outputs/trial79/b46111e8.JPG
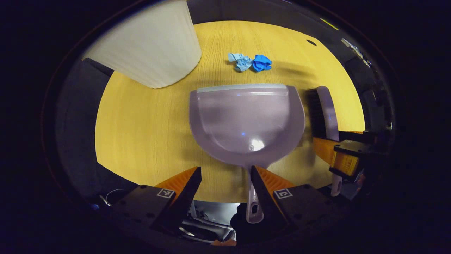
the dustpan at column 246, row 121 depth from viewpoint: 8.2 inches.
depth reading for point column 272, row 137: 7.9 inches.
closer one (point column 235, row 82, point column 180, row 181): Point column 180, row 181.
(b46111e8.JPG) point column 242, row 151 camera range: 8.0 inches.
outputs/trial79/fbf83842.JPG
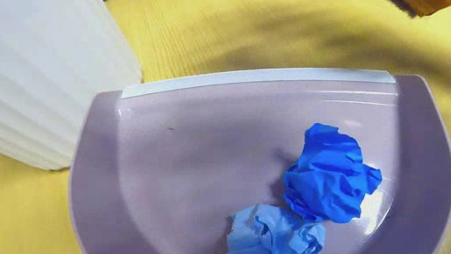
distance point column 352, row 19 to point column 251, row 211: 16.6 inches.
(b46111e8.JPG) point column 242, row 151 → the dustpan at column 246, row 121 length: 2.5 inches.
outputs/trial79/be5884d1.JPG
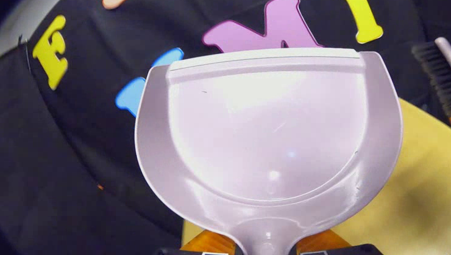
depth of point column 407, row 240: 6.4 inches.
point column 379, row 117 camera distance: 4.4 inches.
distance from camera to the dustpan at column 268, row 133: 5.5 inches.
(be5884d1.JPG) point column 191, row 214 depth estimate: 4.4 inches.
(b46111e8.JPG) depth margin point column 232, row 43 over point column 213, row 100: 1.3 inches.
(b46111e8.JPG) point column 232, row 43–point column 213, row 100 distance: 9.1 inches.
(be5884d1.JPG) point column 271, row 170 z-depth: 5.3 inches.
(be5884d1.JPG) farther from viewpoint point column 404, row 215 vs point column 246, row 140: Point column 404, row 215.
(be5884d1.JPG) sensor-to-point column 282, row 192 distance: 5.1 inches.
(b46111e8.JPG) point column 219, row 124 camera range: 8.3 inches.
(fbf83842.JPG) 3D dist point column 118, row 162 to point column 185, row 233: 2.5 inches.
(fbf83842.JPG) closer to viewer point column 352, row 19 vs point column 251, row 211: Point column 251, row 211.
